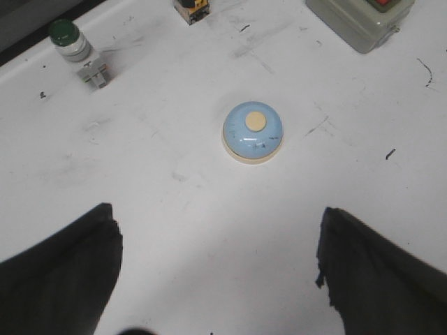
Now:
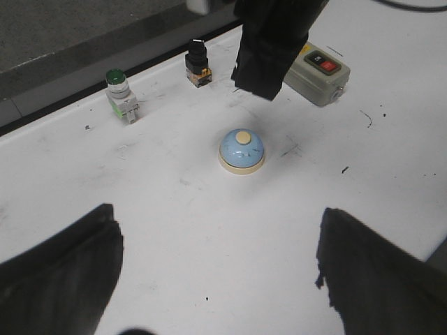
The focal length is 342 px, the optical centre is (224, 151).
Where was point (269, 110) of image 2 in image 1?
[290, 61]
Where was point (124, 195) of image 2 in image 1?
[101, 198]
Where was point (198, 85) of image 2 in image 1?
[190, 21]
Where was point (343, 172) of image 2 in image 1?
[387, 157]
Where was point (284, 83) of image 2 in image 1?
[313, 14]
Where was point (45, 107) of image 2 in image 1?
out of view
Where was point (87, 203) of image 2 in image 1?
[54, 210]
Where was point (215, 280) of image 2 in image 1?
[221, 314]
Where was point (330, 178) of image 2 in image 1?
[369, 167]
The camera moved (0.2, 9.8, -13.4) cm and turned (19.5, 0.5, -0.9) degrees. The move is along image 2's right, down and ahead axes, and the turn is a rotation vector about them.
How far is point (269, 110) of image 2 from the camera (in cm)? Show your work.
In image 1: (290, 61)
Lens distortion: small
Without the rotation = (290, 61) rotated by (-19.5, -0.5, 0.9) degrees = (285, 180)
Disparity in y = 180 - 110 = 70 px
Pixels from centre = 180 - 151 = 29 px
Depth = (focal length × move down - pixels from centre × move ahead) / disparity = (342 × 9.8 - 29 × (-13.4)) / 70 = (3351.6 - (-388.6)) / 70 = 3740.2 / 70 = 53.4 cm
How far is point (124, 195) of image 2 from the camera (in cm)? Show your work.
In image 1: (101, 198)
Lens distortion: small
Without the rotation = (101, 198) rotated by (-19.5, -0.5, 0.9) degrees = (82, 326)
Disparity in y = 326 - 195 = 131 px
Pixels from centre = 326 - 151 = 175 px
Depth = (focal length × move down - pixels from centre × move ahead) / disparity = (342 × 9.8 - 175 × (-13.4)) / 131 = (3351.6 - (-2345)) / 131 = 5696.6 / 131 = 43.5 cm
